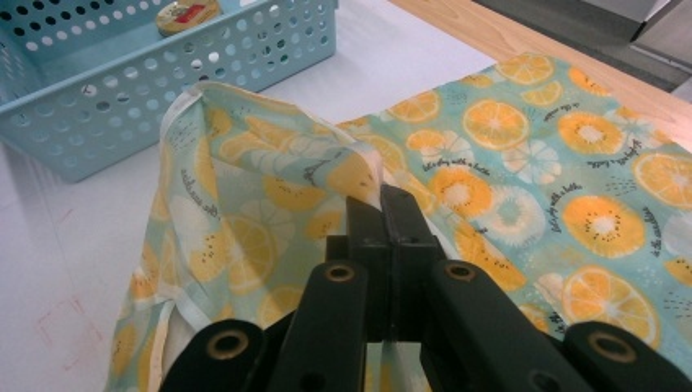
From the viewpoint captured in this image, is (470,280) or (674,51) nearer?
(470,280)

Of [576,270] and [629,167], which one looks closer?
[576,270]

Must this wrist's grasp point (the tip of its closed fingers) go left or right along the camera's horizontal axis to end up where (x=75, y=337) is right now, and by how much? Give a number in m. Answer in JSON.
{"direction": "left", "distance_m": 0.178}

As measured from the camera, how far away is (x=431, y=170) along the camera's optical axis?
27.1 cm

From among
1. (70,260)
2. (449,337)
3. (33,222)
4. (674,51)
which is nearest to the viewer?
(449,337)

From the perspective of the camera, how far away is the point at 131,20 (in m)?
0.402

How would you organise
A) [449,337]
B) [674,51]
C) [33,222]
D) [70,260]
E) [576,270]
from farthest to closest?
[674,51] → [33,222] → [70,260] → [576,270] → [449,337]

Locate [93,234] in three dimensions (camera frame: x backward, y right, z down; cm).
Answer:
(-26.2, -18.7, 2.9)

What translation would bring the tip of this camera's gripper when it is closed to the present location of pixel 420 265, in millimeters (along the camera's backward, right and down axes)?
(34, 8, 9)

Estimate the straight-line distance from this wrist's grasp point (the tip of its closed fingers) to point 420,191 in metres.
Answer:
0.154

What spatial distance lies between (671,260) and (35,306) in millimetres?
411

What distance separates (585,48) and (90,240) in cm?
165.3

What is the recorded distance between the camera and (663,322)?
20.2 cm

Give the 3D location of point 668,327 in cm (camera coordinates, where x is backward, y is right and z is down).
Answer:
(-20.1, 18.3, 7.5)

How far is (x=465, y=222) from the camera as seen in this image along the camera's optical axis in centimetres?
24.5

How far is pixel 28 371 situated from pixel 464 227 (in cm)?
28.5

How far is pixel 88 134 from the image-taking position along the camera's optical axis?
10.44 inches

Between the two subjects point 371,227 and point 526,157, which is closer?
point 371,227

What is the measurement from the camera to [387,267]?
0.080 m

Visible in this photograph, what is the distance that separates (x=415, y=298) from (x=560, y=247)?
197mm

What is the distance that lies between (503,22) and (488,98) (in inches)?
6.73

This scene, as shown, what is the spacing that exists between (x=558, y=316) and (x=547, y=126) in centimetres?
15.1

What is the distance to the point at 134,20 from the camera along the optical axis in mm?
403

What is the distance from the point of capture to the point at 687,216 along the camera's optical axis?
9.11 inches

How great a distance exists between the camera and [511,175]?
0.264 m

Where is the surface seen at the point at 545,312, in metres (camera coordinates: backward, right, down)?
(-0.208, 0.118, 0.069)

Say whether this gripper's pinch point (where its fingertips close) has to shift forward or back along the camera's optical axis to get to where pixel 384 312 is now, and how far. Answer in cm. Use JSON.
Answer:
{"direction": "back", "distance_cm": 3.2}
